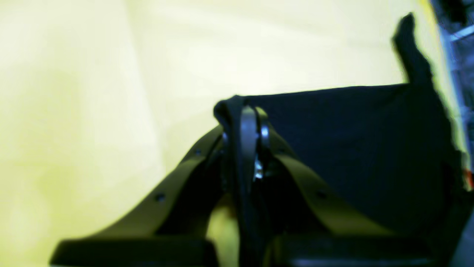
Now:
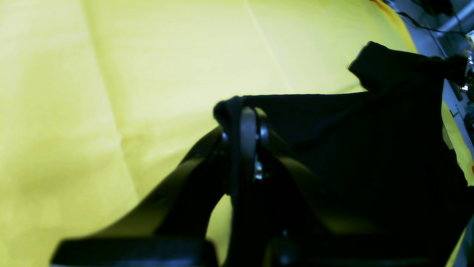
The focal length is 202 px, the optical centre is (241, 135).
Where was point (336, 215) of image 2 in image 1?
on the gripper
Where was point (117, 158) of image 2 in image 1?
[117, 11]
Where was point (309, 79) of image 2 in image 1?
[350, 26]
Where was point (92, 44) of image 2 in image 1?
out of view
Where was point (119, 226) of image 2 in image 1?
on the gripper
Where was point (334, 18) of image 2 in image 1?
out of view
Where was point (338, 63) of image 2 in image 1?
[378, 23]
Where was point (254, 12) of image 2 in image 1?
out of view
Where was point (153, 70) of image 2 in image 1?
out of view
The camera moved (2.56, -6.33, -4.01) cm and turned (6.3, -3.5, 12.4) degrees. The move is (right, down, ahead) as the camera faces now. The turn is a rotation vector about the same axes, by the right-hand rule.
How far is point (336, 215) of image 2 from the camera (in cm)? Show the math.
Match in image 1: it moves with the camera, so can't triangulate
Depth by eye ≈ 5.6 cm
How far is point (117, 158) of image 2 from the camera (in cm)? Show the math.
Match in image 1: (117, 11)
Lens distortion: small
Corrected for the turn = (117, 11) rotated by (-6.3, 3.5, -12.4) degrees = (120, 68)
Parallax in y = 68 - 158 = -90 px
Pixels from centre = 68 - 135 = -67 px
Depth = (focal length * move down - pixels from centre * move ahead) / parallax = (202 * (-6.33) - (-67) * (-4.01)) / (-90) = (-1278.66 - 268.67) / (-90) = -1547.33 / (-90) = 17.2 cm
